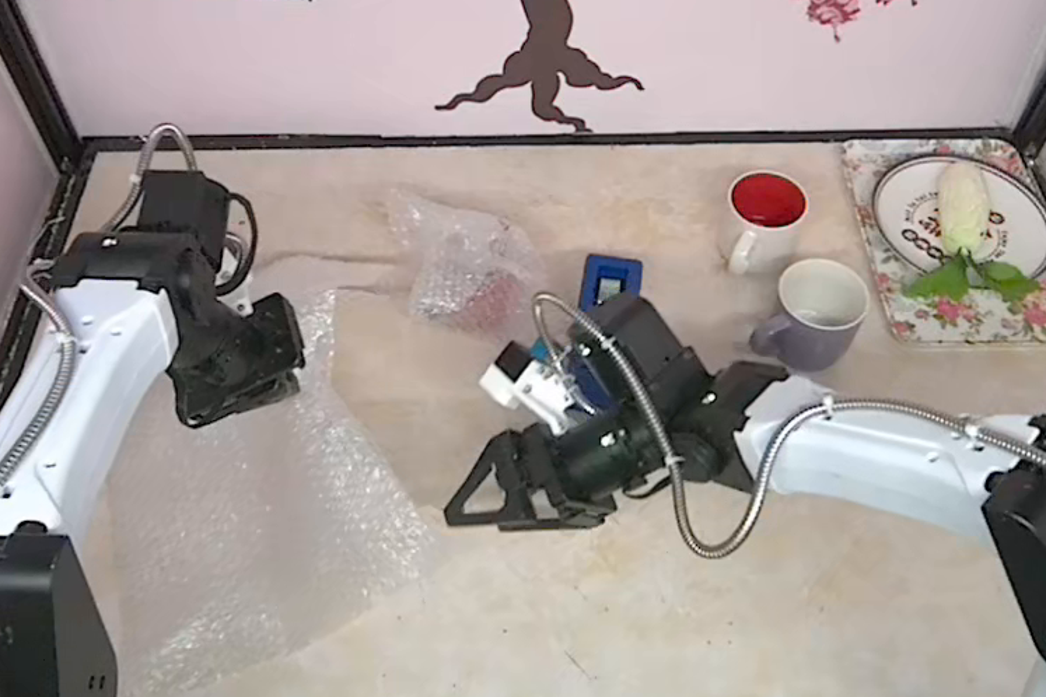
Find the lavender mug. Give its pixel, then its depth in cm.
(821, 307), 104.7 cm
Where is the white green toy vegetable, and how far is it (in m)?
(964, 195), 1.127 m
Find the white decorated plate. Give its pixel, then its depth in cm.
(1022, 228), 112.9 cm
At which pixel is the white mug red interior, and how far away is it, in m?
(765, 210), 1.075 m
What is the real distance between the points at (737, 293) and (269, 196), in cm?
54.6
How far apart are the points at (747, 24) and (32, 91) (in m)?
0.824
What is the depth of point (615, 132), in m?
1.250
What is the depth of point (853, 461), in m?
0.575
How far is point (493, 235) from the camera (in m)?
1.000
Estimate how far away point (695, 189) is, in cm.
119.1
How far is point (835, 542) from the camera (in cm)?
91.6
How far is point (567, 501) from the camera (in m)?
0.728
